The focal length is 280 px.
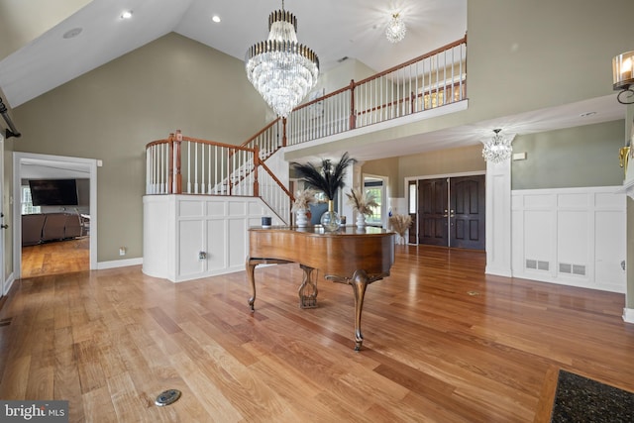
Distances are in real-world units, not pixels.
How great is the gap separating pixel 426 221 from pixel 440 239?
0.67 metres

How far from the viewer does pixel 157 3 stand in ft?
15.1

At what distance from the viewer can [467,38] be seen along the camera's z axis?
409cm

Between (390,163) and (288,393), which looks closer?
(288,393)

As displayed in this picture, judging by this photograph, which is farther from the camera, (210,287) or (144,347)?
(210,287)

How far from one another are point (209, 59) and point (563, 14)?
275 inches

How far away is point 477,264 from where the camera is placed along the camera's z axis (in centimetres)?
566

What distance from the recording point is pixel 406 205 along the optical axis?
29.0ft

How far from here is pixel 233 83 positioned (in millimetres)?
7508

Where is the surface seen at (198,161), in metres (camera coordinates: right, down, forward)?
(-2.88, -1.20, 6.72)

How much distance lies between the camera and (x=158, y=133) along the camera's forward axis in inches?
243

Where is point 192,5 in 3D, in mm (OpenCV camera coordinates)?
(-2607, -4320, 5797)

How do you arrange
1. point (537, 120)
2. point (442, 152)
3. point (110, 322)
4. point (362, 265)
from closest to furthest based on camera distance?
point (362, 265)
point (110, 322)
point (537, 120)
point (442, 152)

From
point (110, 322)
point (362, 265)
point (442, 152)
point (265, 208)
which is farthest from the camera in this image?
point (442, 152)

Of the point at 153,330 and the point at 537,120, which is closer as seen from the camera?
the point at 153,330

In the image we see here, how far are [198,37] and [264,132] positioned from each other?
2679 mm

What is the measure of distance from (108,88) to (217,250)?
13.1 feet

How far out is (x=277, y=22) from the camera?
3.56 metres

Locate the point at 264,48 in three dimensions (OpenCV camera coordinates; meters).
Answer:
(-0.64, -1.99, 3.36)

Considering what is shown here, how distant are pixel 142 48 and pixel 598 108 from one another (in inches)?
315

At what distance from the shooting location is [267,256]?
2.97m

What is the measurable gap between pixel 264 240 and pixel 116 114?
4923 mm

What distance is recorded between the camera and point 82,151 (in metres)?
5.22
